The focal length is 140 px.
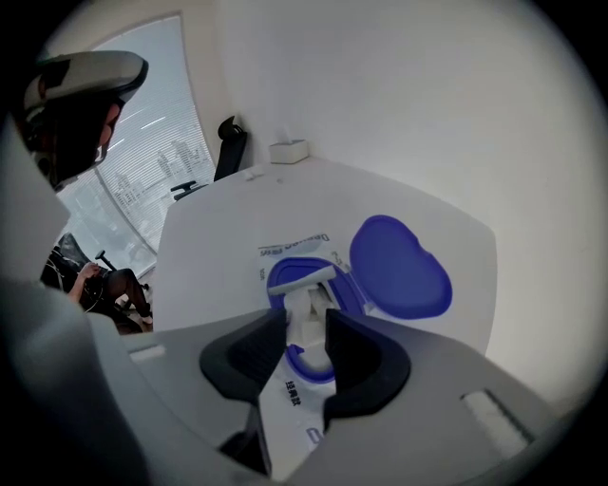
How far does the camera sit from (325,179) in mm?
355

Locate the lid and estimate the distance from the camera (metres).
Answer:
[400,270], 0.108 metres

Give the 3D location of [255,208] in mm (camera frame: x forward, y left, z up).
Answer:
(289, 108, 66)

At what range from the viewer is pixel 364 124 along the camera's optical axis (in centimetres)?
31.0

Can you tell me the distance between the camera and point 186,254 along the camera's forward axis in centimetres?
21.3

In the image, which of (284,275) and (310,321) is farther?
(284,275)

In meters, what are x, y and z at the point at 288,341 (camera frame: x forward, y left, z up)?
(0.105, 0.015, -0.085)

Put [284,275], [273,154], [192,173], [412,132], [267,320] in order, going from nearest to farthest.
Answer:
1. [267,320]
2. [284,275]
3. [412,132]
4. [273,154]
5. [192,173]

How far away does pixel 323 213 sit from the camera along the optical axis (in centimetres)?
25.1

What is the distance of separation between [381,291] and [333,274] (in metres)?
0.042

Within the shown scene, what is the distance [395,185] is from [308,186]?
21.8 centimetres

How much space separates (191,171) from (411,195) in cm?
183.7

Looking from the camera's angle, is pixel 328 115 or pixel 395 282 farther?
pixel 328 115

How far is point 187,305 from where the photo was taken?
148mm

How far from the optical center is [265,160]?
87.7cm

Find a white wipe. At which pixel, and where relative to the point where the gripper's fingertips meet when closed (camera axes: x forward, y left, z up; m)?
(311, 302), offset (-0.001, -0.011, 0.004)

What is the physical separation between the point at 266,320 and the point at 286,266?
0.053m

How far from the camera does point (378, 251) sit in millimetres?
121

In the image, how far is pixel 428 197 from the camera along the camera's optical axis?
26.2 cm
